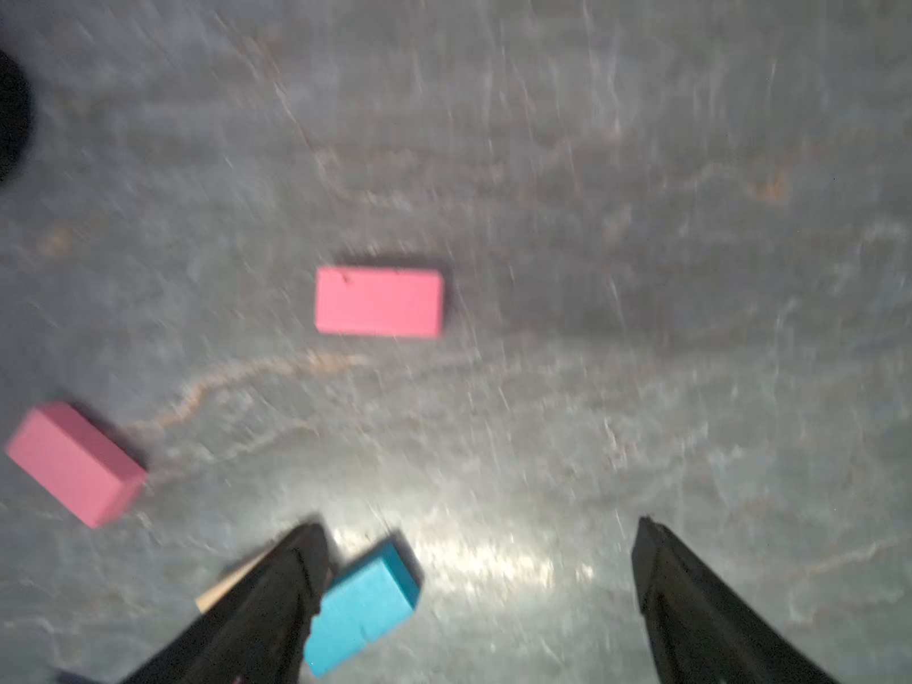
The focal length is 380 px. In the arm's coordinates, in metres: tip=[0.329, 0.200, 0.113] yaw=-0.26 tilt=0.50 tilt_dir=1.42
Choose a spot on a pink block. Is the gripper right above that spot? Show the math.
Pink block: at (80, 466)
Going straight down, the gripper lands at: (488, 446)
Gap right in the image ≈ -0.207 m
Gap up in the image ≈ -0.012 m
Image right, in the arm's axes = (cos(yaw), sin(yaw)) = (cos(-0.26), sin(-0.26)) = (0.966, -0.257)
Image up, in the arm's axes = (-sin(yaw), cos(yaw)) = (0.257, 0.966)
Move = gap right · image right + gap up · image up = -0.207 · (0.966, -0.257) + (-0.012) · (0.257, 0.966) = (-0.203, 0.042) m
Goal = tip + move = (0.329, 0.200) + (-0.203, 0.042) = (0.126, 0.242) m
Distance to move = √((-0.203)² + 0.042²) = 0.207 m
Lined up (within 0.02 m)? 0.207 ≥ 0.02, so no
